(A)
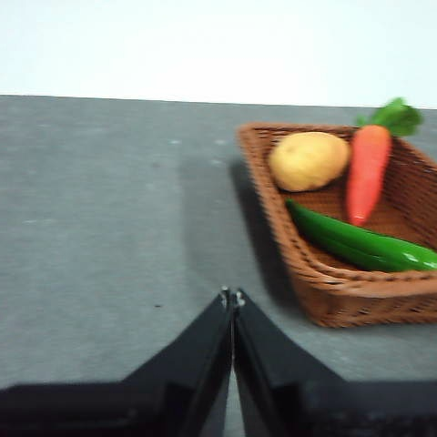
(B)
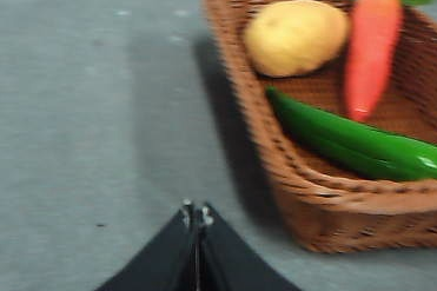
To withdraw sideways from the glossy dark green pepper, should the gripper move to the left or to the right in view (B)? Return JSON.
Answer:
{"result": "left"}
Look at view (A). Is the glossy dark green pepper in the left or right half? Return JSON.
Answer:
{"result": "right"}
